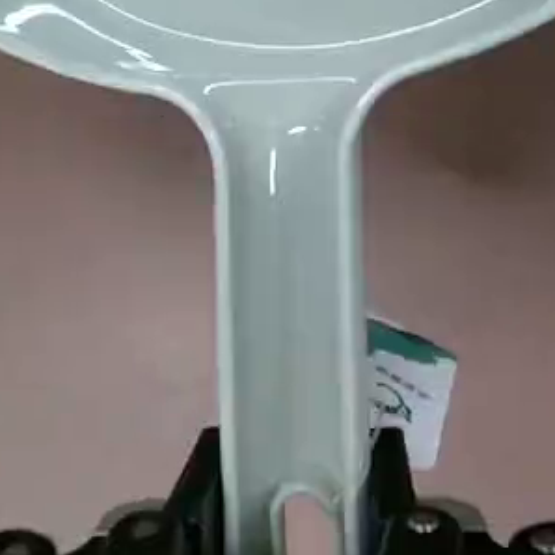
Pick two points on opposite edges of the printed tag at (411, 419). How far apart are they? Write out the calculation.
Actual span ≈ 4.2 cm
Endpoints: (411, 334), (411, 466)
Apparent span = 466 - 334 = 132 px
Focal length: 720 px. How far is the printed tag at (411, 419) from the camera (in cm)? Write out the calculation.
Depth = focal length × actual span / apparent span = 720 × 4.2 / 132 = 22.9 cm
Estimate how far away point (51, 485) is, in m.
0.329
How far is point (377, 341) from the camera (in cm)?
22.8
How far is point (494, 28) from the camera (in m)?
0.145
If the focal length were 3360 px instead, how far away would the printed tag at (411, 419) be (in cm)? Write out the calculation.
Depth = focal length × actual span / apparent span = 3360 × 4.2 / 132 = 106.9 cm
